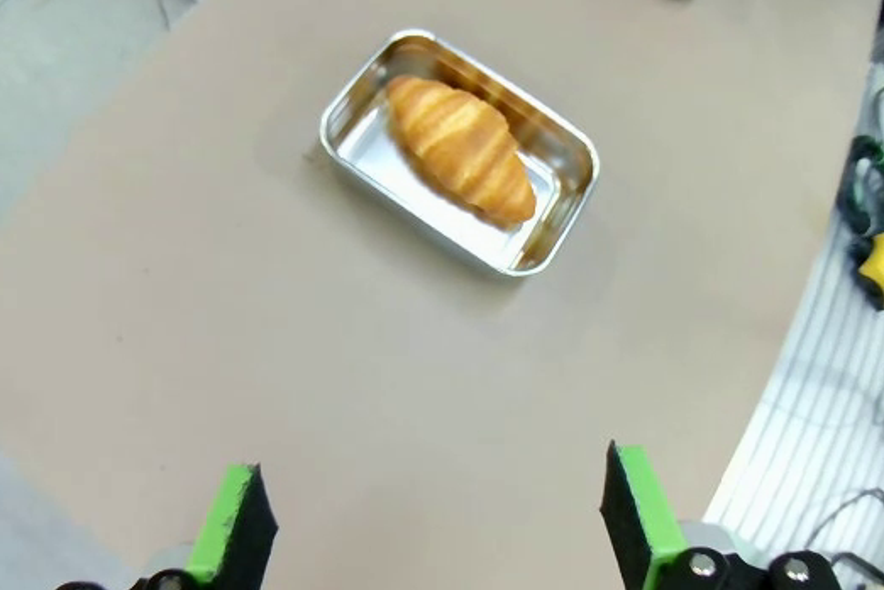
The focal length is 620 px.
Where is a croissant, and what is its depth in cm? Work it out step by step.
Position in the image: (459, 138)
Edge pixels: (387, 87), (534, 199)
Size in pixels = √((534 - 387)² + (199 - 87)²) = 185 px
Real size ≈ 14.0 cm
Depth = focal length · real size / size in pixels = 620 · 14.0 / 185 = 46.9 cm
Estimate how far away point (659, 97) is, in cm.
52.9
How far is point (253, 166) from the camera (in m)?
0.45
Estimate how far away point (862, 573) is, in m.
0.60
